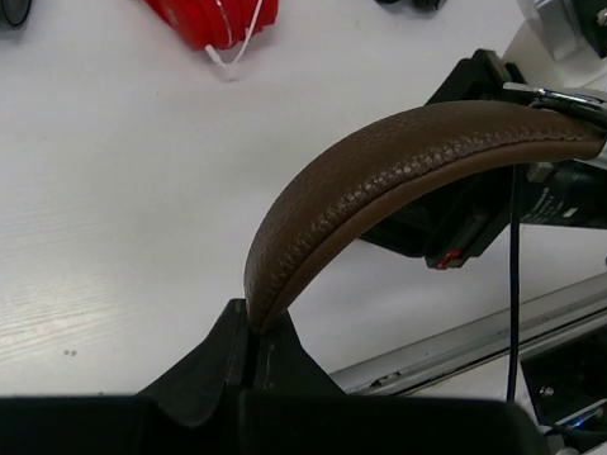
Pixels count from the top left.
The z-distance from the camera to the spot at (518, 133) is 10.1 centimetres.
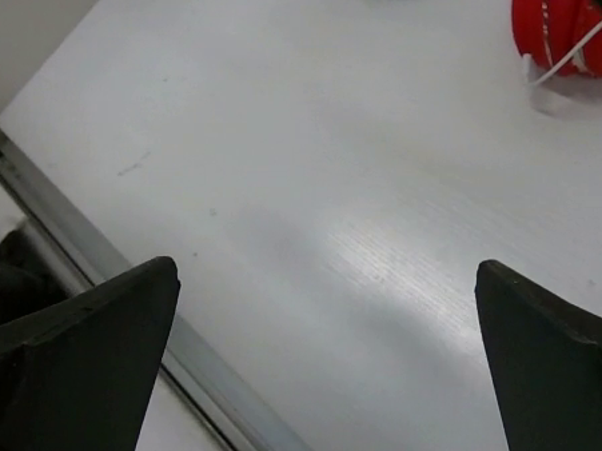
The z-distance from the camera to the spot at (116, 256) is 50.5 centimetres.
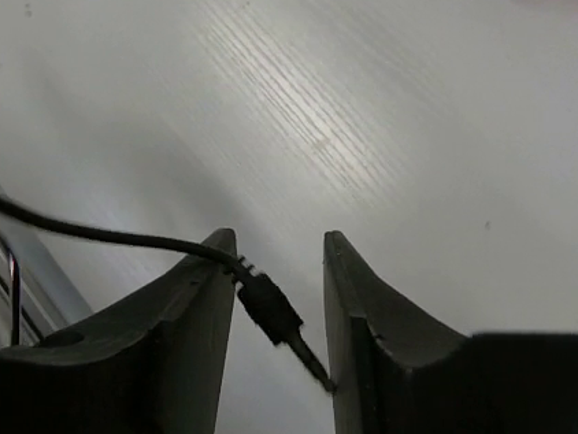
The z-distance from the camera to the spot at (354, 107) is 29.3 centimetres.
